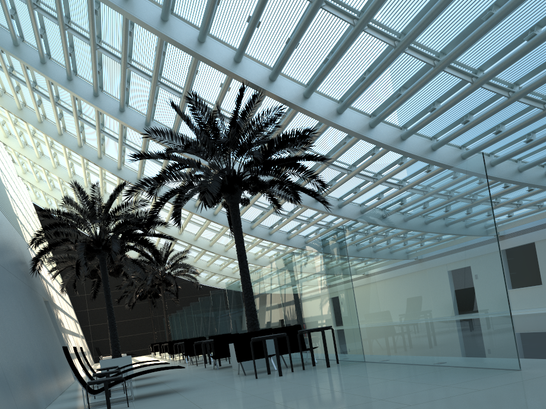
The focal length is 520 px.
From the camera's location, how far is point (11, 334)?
936 cm

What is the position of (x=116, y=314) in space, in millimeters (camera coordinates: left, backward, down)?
(12387, -40103, 8598)

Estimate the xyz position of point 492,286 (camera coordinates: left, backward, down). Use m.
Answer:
(-2.70, -6.33, 1.01)

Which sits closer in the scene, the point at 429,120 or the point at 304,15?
the point at 304,15

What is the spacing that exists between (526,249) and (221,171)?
18685 millimetres

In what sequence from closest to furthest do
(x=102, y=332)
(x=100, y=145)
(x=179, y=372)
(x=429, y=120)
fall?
(x=429, y=120) < (x=179, y=372) < (x=100, y=145) < (x=102, y=332)

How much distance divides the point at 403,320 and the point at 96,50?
1233 cm

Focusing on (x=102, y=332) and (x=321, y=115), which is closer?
(x=321, y=115)

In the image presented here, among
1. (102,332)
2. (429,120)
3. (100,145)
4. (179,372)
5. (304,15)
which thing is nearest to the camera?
(304,15)

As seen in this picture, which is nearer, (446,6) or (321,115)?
(446,6)

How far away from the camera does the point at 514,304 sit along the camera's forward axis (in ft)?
71.4

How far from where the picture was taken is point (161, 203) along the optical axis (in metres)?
13.5

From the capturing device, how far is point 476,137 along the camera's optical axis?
1453 centimetres

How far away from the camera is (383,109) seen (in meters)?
14.1

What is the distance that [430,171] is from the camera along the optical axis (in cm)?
1625

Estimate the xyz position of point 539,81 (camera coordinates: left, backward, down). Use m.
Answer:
(-5.42, -11.28, -2.44)

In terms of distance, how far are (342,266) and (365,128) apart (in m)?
5.42

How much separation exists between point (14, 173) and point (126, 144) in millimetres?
14036

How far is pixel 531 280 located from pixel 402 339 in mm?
19145

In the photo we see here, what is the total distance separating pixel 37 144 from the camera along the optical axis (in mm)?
28021

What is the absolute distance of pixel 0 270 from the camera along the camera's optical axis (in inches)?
440

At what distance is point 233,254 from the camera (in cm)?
3111

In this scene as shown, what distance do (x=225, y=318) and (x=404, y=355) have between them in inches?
507
